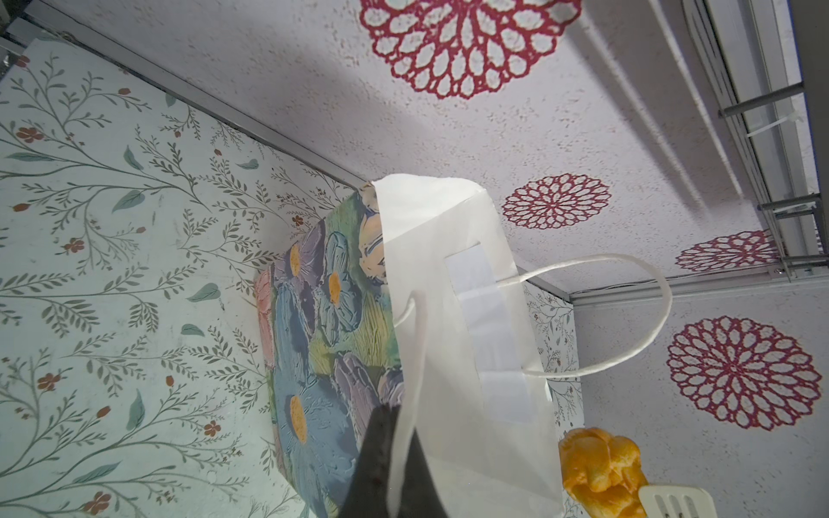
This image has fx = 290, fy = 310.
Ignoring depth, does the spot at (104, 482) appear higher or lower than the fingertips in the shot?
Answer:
In the shot, the spot at (104, 482) appears lower than the fingertips.
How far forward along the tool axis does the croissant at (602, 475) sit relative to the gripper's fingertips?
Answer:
122 mm along the approach axis.
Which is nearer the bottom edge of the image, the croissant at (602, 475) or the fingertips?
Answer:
The croissant at (602, 475) is closer to the bottom edge than the fingertips.
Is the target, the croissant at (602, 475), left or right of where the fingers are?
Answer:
Hmm, right.
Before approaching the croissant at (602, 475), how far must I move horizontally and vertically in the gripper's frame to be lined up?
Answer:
It's 233 mm right and 263 mm down in the gripper's frame.
